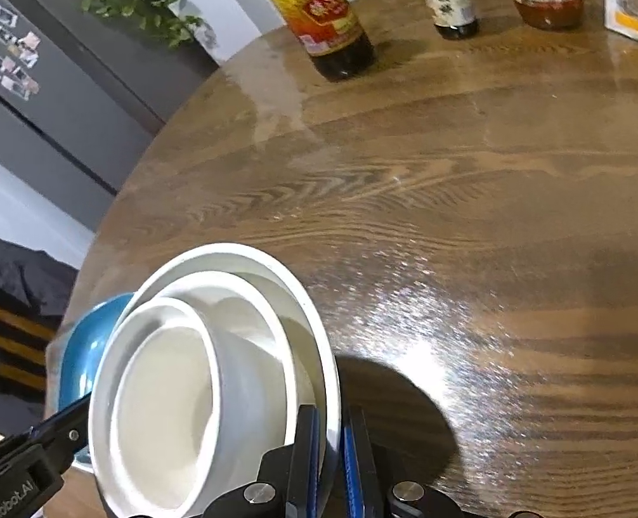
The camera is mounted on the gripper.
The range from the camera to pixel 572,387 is 14.5 centimetres.
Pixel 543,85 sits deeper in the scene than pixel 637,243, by 8.9 centimetres.
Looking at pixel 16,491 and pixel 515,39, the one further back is pixel 515,39.
